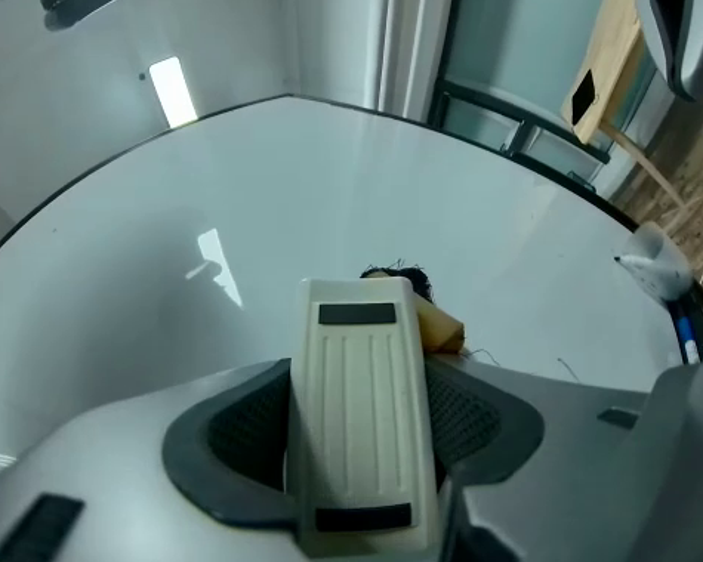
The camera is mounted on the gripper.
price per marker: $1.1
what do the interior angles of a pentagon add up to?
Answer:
they add up to 540 degrees.
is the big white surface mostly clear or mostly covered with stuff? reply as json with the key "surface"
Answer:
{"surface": "mostly clear"}
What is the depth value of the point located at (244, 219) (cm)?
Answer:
17.2 cm
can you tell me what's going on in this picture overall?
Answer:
a gripper with grey and black parts is over a glossy white surface, with a ribbed white piece in the middle and a tan block just behind it next to some black squiggly marks. there's a white container and a pen-like item at the right edge. white panels, glass and something made of light wood show up in the background.
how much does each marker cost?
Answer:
$1.1 per marker
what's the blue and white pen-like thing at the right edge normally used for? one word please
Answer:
writing
